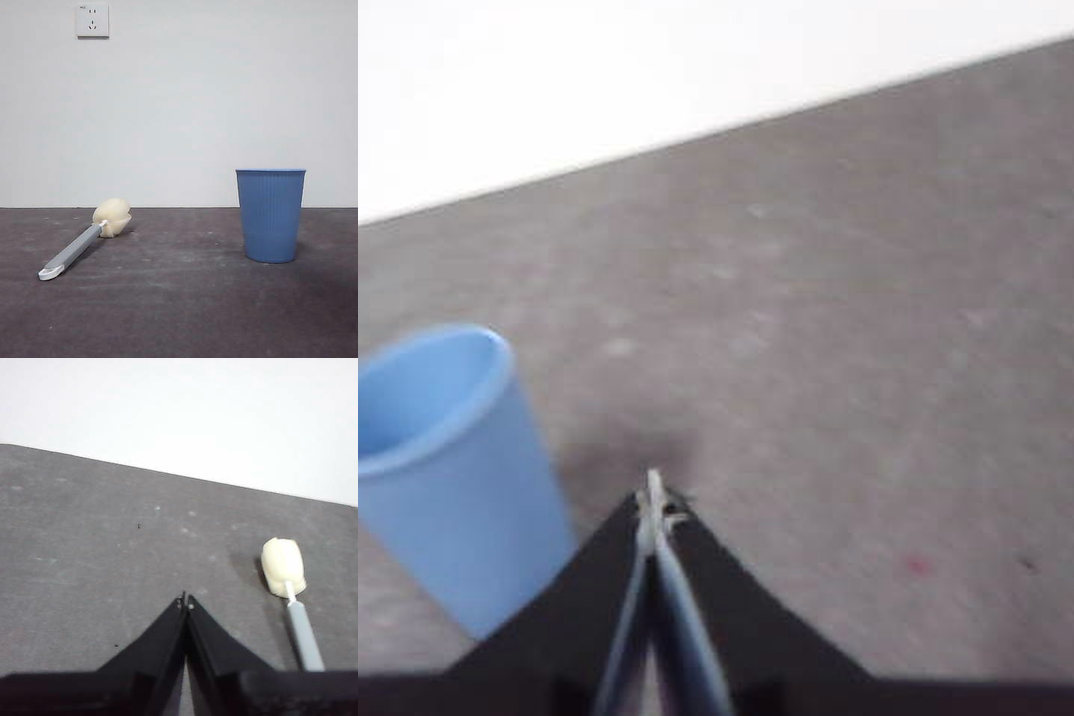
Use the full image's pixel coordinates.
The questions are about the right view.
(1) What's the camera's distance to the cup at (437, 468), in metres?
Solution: Approx. 0.276 m.
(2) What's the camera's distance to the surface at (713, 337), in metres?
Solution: Approx. 0.480 m.
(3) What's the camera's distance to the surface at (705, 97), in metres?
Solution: Approx. 0.726 m.
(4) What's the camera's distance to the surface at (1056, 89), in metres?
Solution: Approx. 0.620 m.
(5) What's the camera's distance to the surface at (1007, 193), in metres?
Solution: Approx. 0.516 m.
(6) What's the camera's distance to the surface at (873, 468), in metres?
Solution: Approx. 0.361 m.
